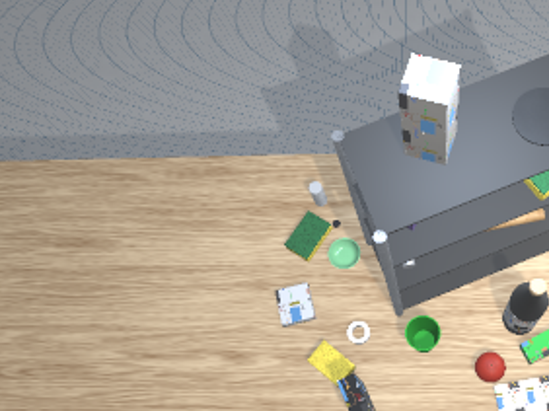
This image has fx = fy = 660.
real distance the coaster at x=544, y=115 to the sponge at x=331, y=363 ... 2.4 ft
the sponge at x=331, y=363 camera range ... 4.7 ft
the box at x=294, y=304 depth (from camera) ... 5.0 ft
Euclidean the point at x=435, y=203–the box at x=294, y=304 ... 2.0 ft
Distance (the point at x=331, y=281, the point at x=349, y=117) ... 4.4 ft
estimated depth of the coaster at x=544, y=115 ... 3.3 ft
